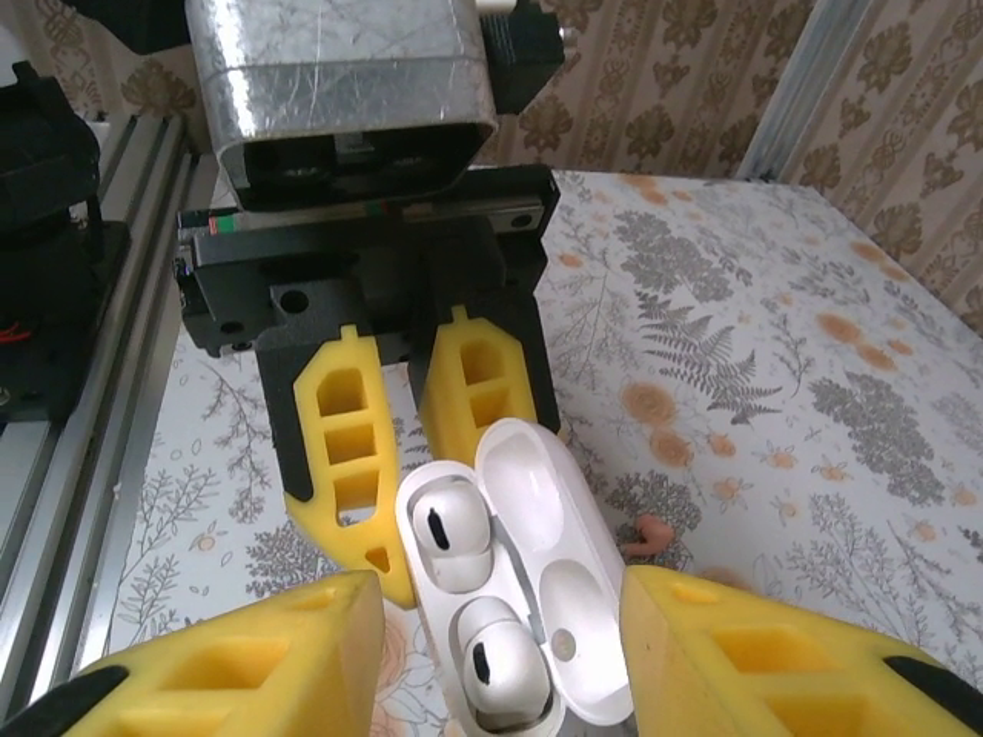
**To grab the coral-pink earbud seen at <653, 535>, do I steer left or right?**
right

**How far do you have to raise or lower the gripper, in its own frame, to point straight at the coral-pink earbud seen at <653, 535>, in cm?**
16.0 cm down

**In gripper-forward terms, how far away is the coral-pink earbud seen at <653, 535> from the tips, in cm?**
~20.0 cm

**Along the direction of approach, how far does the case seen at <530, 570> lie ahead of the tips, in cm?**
~2.0 cm

